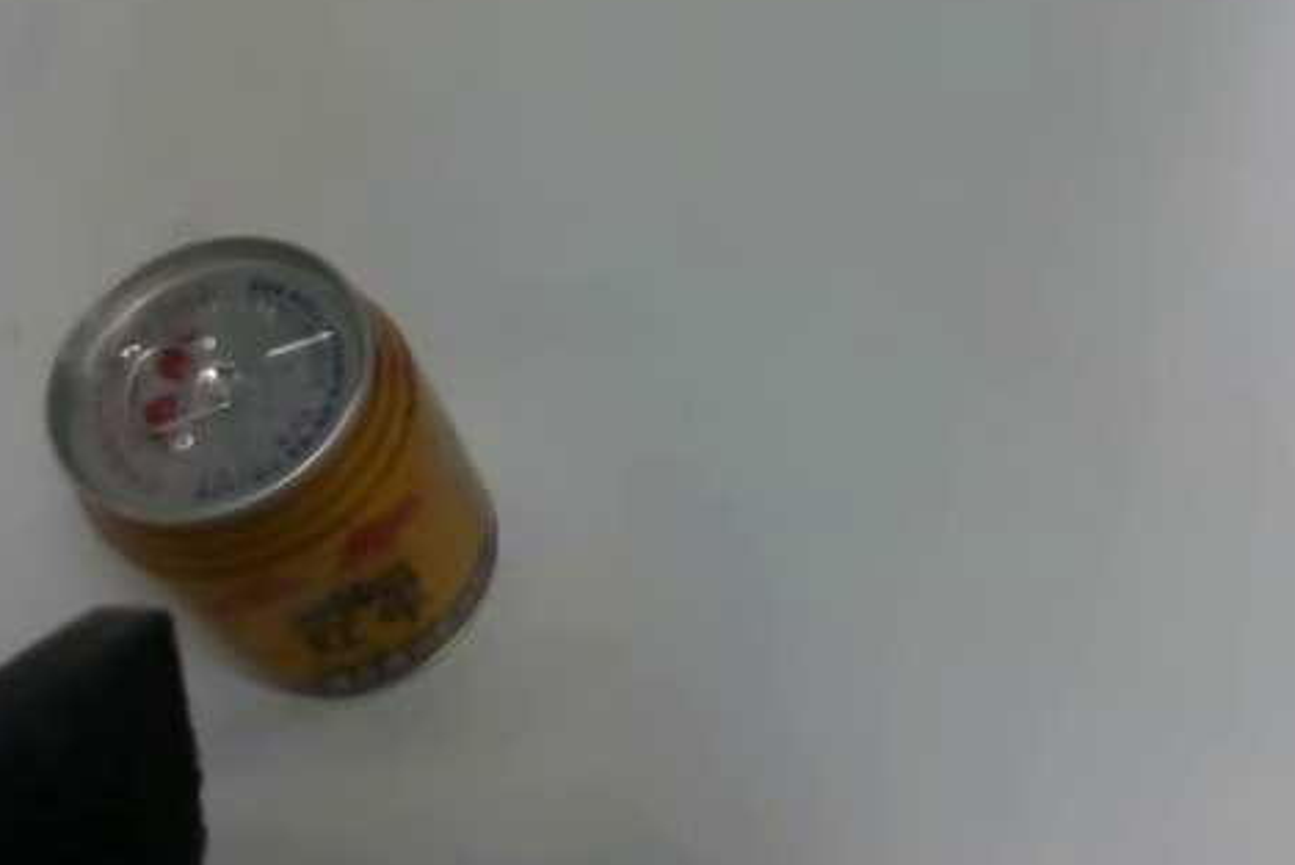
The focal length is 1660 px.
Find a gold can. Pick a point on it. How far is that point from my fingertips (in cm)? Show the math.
Where the fingertips would meet: pixel (911, 749), depth ≈ 12.0 cm
Gold can: pixel (255, 438), depth ≈ 29.0 cm
Ahead = object depth − fingertip depth = 29.0 − 12.0 = 17.0 cm
Right of the fingertips ≈ -10.7 cm
Down from the fingertips ≈ -1.1 cm
Distance = √(ahead² + right² + down²) = √(17.0² + (-10.7)² + (-1.1)²) = 20.1 cm
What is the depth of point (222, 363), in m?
0.298
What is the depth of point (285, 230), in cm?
43.2
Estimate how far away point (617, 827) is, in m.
0.348
